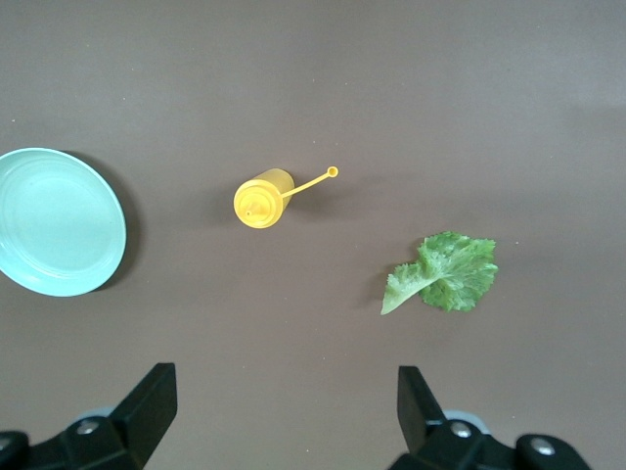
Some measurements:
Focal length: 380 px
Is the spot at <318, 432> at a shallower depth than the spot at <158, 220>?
no

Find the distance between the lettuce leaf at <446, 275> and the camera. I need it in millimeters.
499 mm or so.

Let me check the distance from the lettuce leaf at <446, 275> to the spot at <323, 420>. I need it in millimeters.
I get 298 mm.

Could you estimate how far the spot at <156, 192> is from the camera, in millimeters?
About 498 mm.

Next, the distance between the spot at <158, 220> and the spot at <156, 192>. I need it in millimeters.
My estimate is 38 mm.

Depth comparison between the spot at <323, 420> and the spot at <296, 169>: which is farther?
The spot at <323, 420>.

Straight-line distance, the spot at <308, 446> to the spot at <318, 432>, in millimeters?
The distance is about 33 mm.

